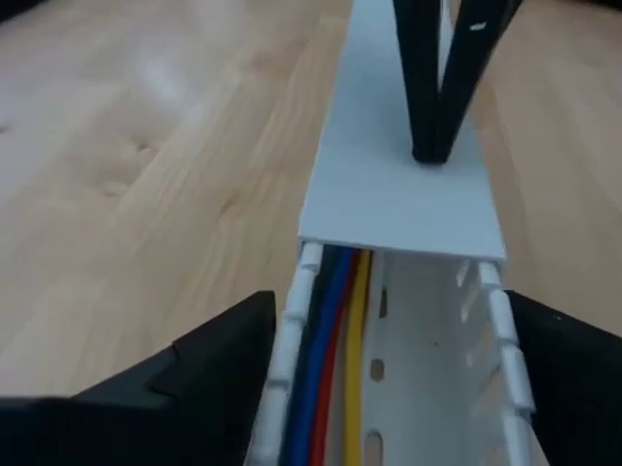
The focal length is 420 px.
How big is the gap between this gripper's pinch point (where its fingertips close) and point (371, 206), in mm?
28

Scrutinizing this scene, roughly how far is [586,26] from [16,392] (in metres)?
0.454

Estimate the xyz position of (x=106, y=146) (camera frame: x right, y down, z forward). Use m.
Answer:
(-0.095, -0.040, 0.206)

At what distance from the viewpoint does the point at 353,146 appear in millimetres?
132

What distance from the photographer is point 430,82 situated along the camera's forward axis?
0.410 feet

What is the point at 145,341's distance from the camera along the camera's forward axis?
0.440 ft

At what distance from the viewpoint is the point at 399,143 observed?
0.441 ft

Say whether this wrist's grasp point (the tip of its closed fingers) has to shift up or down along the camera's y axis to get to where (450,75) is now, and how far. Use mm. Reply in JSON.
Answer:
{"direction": "up", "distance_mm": 67}

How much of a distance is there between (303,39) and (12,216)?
0.217 m

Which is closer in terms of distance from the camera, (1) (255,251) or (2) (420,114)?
(2) (420,114)

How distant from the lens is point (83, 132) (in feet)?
0.702

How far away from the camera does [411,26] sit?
125 millimetres

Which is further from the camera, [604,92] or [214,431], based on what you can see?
[604,92]

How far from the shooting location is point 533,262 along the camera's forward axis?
0.513ft

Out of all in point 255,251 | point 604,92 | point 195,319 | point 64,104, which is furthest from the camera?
point 604,92

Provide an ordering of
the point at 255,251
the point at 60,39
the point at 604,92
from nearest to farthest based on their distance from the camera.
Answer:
the point at 255,251, the point at 604,92, the point at 60,39

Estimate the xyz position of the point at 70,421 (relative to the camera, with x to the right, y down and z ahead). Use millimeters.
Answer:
(-22, 18, 41)

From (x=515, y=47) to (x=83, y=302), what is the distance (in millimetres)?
327

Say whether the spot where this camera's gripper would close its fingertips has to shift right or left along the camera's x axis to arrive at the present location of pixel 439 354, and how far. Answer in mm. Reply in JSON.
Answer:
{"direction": "right", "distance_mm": 19}

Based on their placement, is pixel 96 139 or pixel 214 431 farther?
pixel 96 139

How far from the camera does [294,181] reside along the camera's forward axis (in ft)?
0.621

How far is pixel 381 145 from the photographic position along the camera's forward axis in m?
0.133

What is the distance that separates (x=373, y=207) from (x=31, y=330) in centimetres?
11.2

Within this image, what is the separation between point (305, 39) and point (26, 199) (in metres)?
0.209

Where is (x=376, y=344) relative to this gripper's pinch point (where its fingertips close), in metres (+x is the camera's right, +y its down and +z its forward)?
(0.000, 0.015, 0.022)

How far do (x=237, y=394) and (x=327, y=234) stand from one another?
42mm

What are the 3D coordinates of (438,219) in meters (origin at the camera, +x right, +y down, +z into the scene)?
(0.034, -0.004, 0.110)
